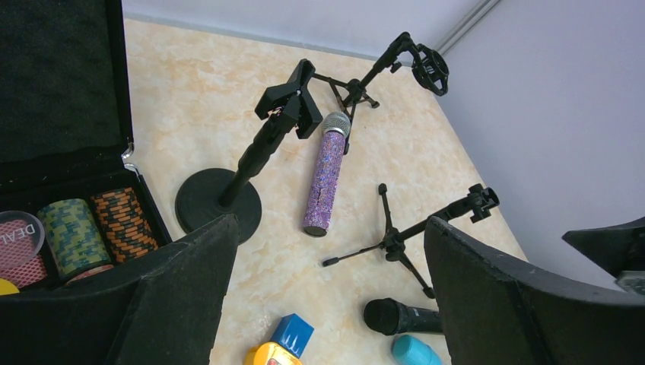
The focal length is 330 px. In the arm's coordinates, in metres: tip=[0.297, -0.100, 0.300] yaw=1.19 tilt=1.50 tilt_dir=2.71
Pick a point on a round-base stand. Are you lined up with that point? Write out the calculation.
Round-base stand: at (198, 209)
Going straight down, the gripper lands at: (197, 333)
Gap right in the image ≈ -0.033 m
Gap up in the image ≈ 0.133 m
Image right, in the arm's axes = (cos(yaw), sin(yaw)) = (cos(1.19), sin(1.19)) = (0.372, 0.928)
Image up, in the arm's axes = (-sin(yaw), cos(yaw)) = (-0.928, 0.372)
Move = gap right × image right + gap up × image up = -0.033 × (0.372, 0.928) + 0.133 × (-0.928, 0.372) = (-0.136, 0.019) m
Goal = tip + move = (0.297, -0.100) + (-0.136, 0.019) = (0.161, -0.081) m
Length of the move = √((-0.136)² + 0.019²) = 0.137 m
Lined up (within 0.02 m)? 0.137 ≥ 0.02, so no
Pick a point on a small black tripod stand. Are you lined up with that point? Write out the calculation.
Small black tripod stand: at (480, 201)
Going straight down, the gripper lands at: (197, 333)
Gap right in the image ≈ 0.273 m
Gap up in the image ≈ 0.147 m
Image right, in the arm's axes = (cos(yaw), sin(yaw)) = (cos(1.19), sin(1.19)) = (0.372, 0.928)
Image up, in the arm's axes = (-sin(yaw), cos(yaw)) = (-0.928, 0.372)
Move = gap right × image right + gap up × image up = 0.273 × (0.372, 0.928) + 0.147 × (-0.928, 0.372) = (-0.035, 0.308) m
Goal = tip + move = (0.297, -0.100) + (-0.035, 0.308) = (0.262, 0.208) m
Length of the move = √((-0.035)² + 0.308²) = 0.310 m
Lined up (within 0.02 m)? 0.310 ≥ 0.02, so no
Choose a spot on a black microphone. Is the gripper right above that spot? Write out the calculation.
Black microphone: at (392, 318)
Going straight down, the gripper lands at: (197, 333)
Gap right in the image ≈ 0.240 m
Gap up in the image ≈ 0.033 m
Image right, in the arm's axes = (cos(yaw), sin(yaw)) = (cos(1.19), sin(1.19)) = (0.372, 0.928)
Image up, in the arm's axes = (-sin(yaw), cos(yaw)) = (-0.928, 0.372)
Move = gap right × image right + gap up × image up = 0.240 × (0.372, 0.928) + 0.033 × (-0.928, 0.372) = (0.059, 0.235) m
Goal = tip + move = (0.297, -0.100) + (0.059, 0.235) = (0.356, 0.135) m
Length of the move = √(0.059² + 0.235²) = 0.242 m
Lined up (within 0.02 m)? 0.242 ≥ 0.02, so no
